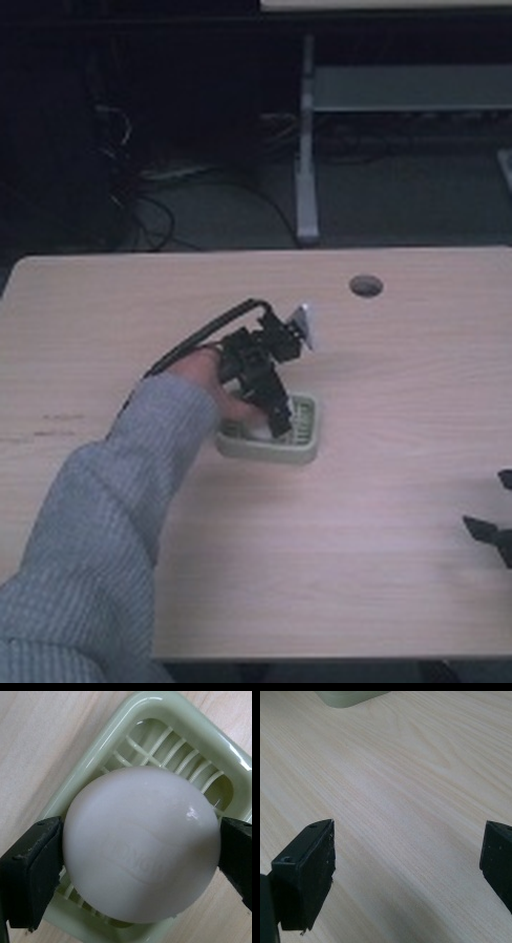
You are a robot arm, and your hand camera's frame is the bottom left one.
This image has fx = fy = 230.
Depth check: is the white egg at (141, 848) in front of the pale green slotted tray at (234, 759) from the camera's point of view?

yes

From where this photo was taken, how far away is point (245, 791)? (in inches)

I'd say 4.5 inches.

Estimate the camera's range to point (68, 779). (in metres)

0.102 metres or so.

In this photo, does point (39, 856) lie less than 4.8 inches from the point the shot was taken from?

yes

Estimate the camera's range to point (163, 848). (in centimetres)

I'd estimate 7.7 centimetres.

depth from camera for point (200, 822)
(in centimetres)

It's 7.8 centimetres away.

